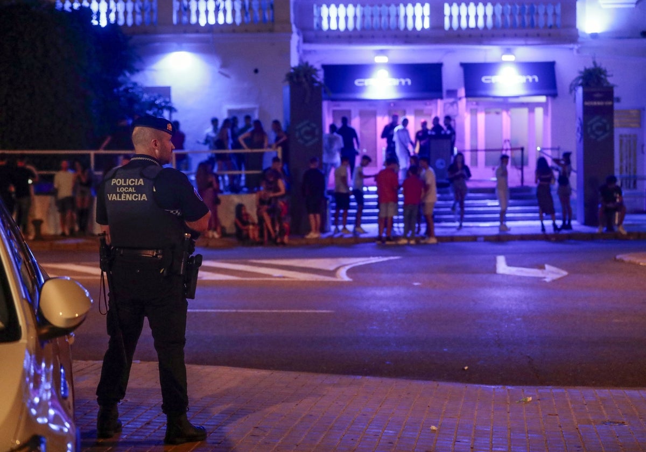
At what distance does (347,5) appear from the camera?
27.6 meters

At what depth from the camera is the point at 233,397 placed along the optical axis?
631 centimetres

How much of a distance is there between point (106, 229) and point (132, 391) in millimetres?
1698

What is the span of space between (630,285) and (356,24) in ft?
55.8

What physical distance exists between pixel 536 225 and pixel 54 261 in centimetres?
1281

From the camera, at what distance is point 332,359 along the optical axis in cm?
827

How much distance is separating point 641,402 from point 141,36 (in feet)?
73.7

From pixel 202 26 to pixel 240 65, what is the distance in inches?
65.1

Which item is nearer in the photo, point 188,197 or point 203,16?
point 188,197

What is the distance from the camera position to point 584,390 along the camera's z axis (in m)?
6.58

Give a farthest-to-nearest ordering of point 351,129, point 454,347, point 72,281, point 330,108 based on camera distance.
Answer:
point 330,108 > point 351,129 > point 454,347 > point 72,281

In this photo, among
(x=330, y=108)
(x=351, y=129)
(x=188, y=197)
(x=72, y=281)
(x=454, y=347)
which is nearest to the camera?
(x=72, y=281)

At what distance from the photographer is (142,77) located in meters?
26.3

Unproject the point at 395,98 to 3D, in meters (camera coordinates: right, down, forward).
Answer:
(2.37, -4.15, 27.91)

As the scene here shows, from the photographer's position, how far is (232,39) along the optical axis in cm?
2612

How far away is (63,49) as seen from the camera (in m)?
22.9

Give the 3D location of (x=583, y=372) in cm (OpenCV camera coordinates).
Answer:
(234, 132, 774)

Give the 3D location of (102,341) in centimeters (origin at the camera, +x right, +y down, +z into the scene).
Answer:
(-234, 123, 913)

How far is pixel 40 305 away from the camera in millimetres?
3299

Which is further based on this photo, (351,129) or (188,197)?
(351,129)

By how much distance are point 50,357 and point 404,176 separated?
2378 centimetres

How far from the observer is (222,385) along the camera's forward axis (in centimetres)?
672

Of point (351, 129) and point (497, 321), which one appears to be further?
point (351, 129)
